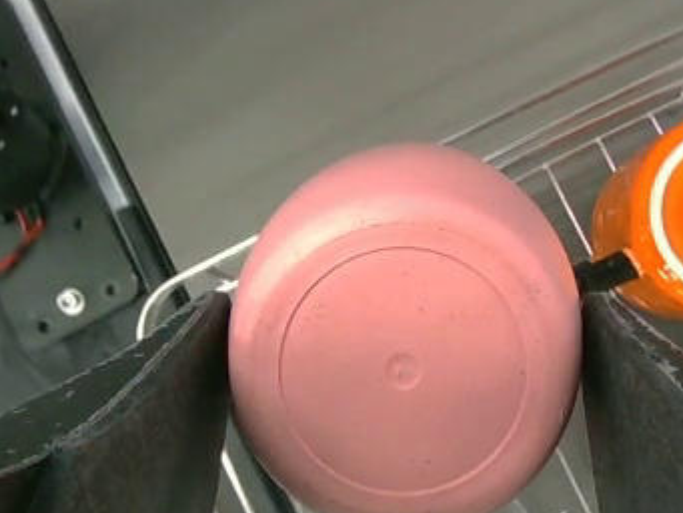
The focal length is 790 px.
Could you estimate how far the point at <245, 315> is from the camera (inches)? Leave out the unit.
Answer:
4.8
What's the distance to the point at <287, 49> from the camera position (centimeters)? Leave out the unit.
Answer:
43.4
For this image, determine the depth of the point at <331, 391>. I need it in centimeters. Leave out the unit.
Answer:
12.0
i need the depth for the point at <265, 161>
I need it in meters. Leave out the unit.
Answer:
0.432
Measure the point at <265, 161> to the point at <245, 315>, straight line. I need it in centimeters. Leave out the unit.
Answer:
31.7
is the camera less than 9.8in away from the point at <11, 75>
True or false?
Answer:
False.
